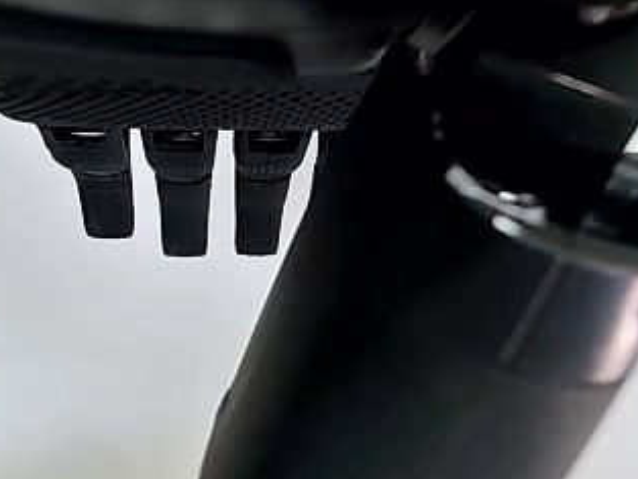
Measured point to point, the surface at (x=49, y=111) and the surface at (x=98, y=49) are 24 mm apart.
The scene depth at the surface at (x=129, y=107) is 76 mm.
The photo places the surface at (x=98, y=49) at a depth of 57 mm.
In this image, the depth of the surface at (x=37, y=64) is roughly 60 mm.
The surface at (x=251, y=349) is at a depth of 71 mm.
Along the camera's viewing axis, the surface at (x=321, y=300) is 59 mm out.
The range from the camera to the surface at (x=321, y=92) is 72 mm.
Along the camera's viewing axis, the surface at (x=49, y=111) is 76 mm out.
